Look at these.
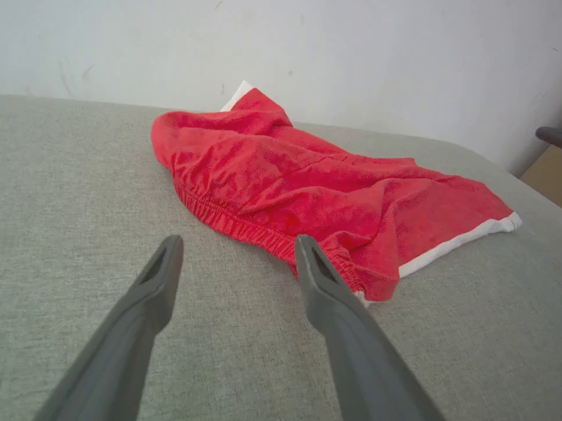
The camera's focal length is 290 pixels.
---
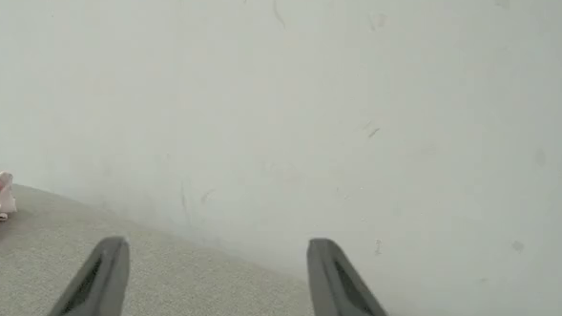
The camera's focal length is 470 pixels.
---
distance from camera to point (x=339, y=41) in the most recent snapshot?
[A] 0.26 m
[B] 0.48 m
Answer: B
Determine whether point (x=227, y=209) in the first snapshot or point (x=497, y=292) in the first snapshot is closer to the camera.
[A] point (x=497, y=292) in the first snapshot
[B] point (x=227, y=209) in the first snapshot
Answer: B
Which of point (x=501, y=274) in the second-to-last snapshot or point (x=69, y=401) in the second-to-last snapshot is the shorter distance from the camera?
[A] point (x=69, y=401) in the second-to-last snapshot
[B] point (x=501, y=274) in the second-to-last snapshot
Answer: A
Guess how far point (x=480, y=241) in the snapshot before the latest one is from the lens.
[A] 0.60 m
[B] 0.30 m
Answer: B
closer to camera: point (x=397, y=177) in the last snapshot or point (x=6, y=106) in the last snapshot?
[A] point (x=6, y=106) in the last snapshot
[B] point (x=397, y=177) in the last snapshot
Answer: B
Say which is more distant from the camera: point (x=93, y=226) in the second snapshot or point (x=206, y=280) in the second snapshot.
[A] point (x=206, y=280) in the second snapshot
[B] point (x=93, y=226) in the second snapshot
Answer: B
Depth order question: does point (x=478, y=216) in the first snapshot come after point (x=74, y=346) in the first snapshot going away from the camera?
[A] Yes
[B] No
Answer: A
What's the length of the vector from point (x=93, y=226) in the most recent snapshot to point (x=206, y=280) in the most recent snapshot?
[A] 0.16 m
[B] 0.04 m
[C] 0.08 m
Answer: A
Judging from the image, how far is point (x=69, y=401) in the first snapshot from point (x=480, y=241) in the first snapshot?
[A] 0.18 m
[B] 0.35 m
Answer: B
